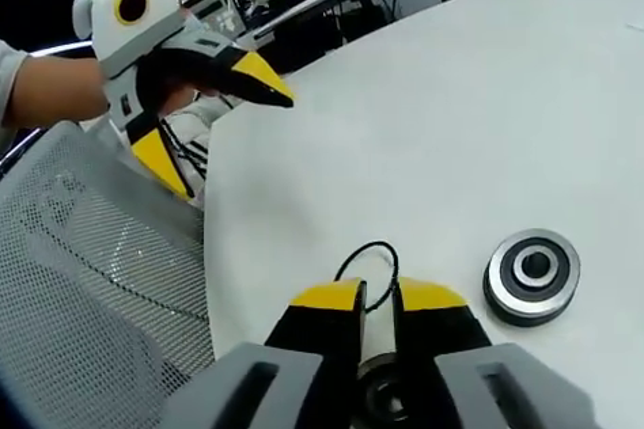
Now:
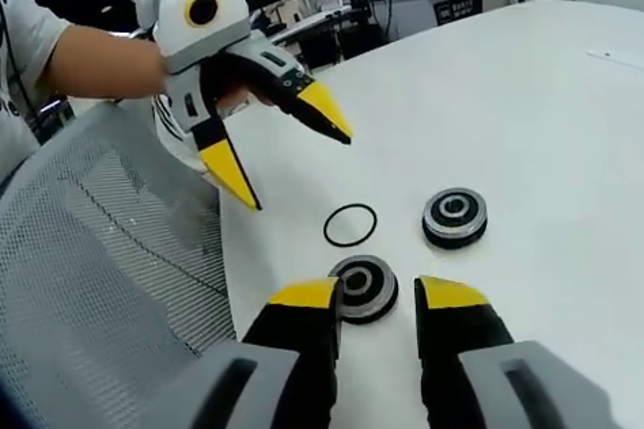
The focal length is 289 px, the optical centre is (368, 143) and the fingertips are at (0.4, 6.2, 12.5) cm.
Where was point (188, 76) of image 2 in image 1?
[125, 78]
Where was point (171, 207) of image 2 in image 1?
[144, 236]
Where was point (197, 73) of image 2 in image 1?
[134, 73]
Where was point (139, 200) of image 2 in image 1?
[106, 231]
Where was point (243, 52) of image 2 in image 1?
[179, 43]
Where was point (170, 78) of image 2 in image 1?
[108, 82]
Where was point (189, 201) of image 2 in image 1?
[165, 227]
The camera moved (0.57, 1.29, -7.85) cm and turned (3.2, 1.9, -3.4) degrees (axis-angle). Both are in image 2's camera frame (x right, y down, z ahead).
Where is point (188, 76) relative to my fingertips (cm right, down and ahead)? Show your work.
Match in image 1: (125, 78)
Lens distortion: too large to triangulate
Depth by eye ≈ 18.4 cm
Right of the camera ≈ -13.6 cm
Down from the camera ≈ -5.1 cm
Offset = (right, down, depth) - fingertips = (-13.6, -5.1, 18.4) - (0.4, 6.2, 12.5) = (-14.0, -11.3, 5.9) cm
If I closed now, would that point be between the fingertips? no
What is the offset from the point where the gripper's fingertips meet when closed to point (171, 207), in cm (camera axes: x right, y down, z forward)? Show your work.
Match in image 1: (144, 236)
Lens distortion: too large to triangulate
Depth by eye ≈ 24.7 cm
Right of the camera ≈ -20.6 cm
Down from the camera ≈ 6.7 cm
Offset = (right, down, depth) - fingertips = (-20.6, 6.7, 24.7) - (0.4, 6.2, 12.5) = (-21.0, 0.5, 12.2) cm
If I closed now, would that point be between the fingertips? no
